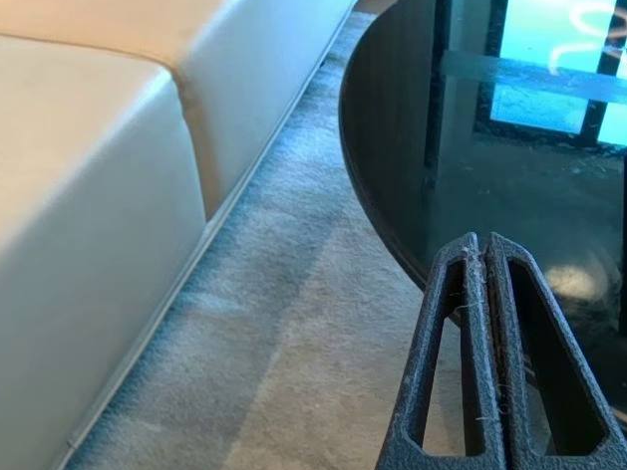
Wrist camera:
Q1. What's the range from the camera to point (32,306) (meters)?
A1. 0.644

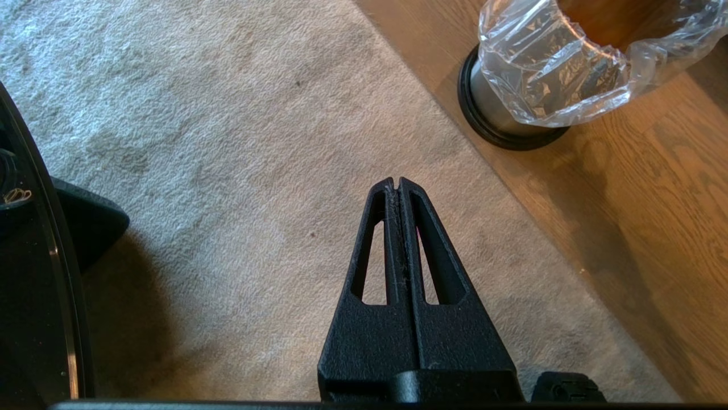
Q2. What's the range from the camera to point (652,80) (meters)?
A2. 0.381

